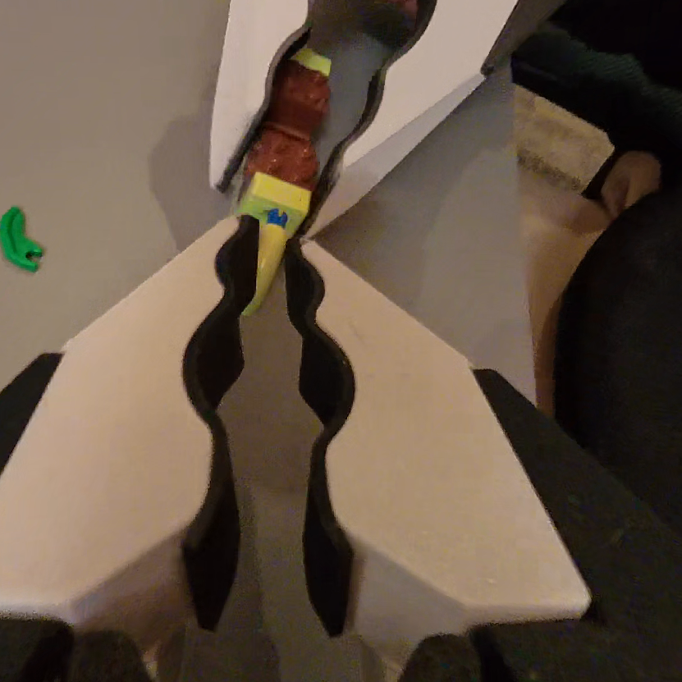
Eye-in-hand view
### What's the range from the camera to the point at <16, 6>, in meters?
0.198 m from the camera.

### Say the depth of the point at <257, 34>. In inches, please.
Around 6.4 in.

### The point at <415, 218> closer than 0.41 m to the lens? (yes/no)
Yes

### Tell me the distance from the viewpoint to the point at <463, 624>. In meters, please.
0.067 m.

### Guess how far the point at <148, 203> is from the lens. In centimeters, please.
Somewhere near 19.0 cm.

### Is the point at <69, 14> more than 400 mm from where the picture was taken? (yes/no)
No

